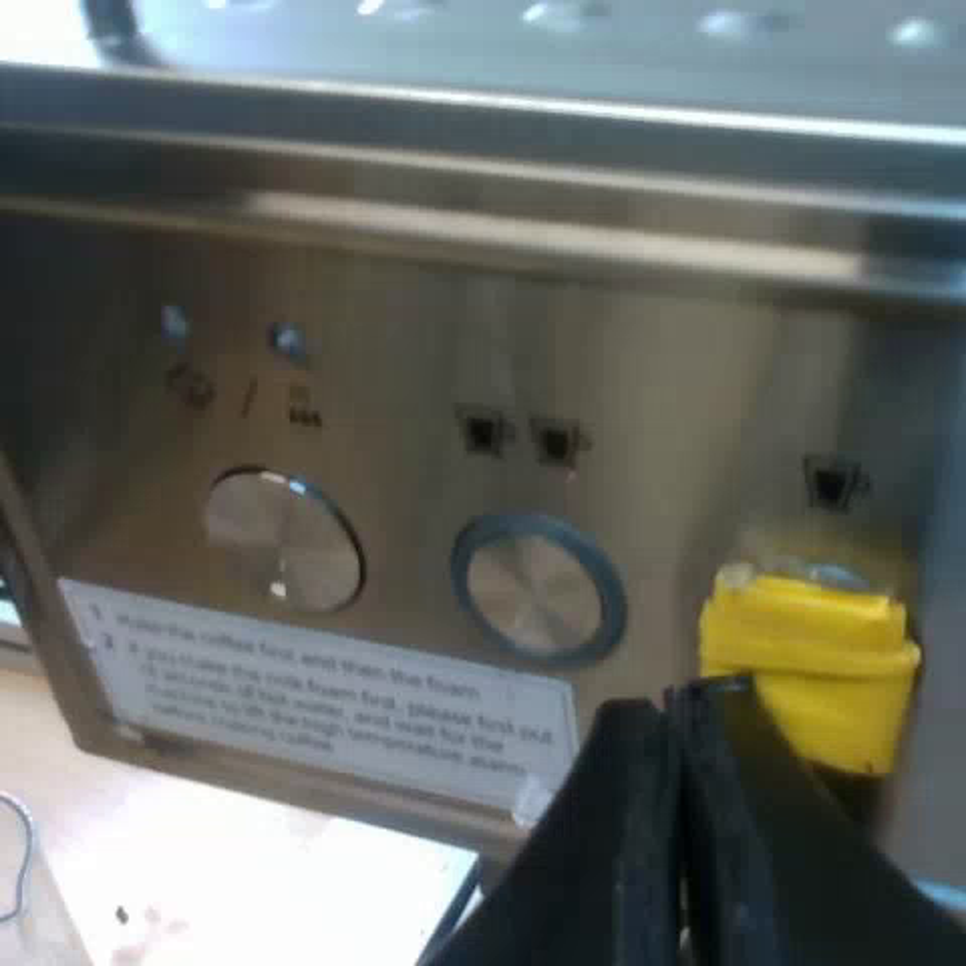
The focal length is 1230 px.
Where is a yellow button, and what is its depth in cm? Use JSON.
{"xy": [808, 640], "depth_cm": 12.5}
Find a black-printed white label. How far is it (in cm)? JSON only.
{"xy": [323, 695], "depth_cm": 15.4}
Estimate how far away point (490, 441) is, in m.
0.128
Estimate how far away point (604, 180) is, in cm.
11.0
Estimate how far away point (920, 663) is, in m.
0.127
